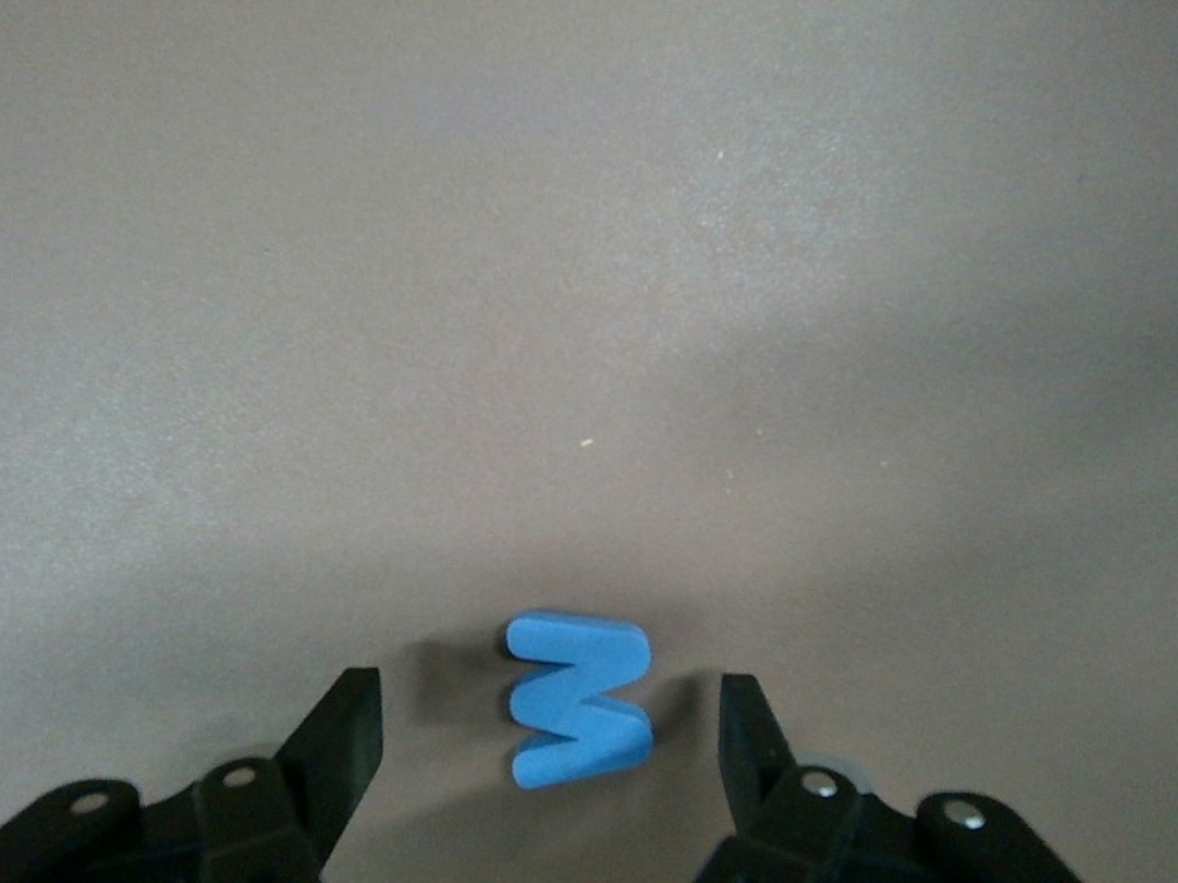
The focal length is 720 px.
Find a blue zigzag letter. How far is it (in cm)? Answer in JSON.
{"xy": [595, 734], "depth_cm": 15.6}
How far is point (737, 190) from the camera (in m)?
0.160
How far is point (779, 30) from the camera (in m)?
0.159
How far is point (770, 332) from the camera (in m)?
0.162
